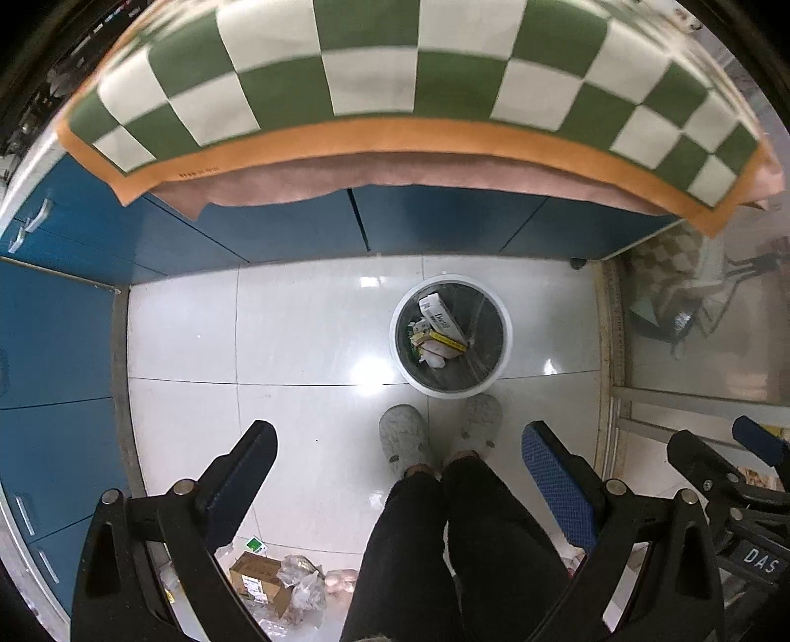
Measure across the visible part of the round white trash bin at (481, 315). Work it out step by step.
Actual size: about 25.0 cm
Opposite edges: (389, 336), (512, 336)
Size in pixels = 512 - 389 = 123 px
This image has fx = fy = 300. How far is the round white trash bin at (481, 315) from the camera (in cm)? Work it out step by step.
Depth = focal length * actual size / size in pixels = 300 * 25.0 / 123 = 61.0 cm
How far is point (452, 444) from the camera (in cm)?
82.1
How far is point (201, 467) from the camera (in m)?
0.845
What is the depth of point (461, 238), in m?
0.658
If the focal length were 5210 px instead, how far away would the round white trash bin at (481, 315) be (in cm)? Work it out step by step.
Depth = focal length * actual size / size in pixels = 5210 * 25.0 / 123 = 1058.9 cm
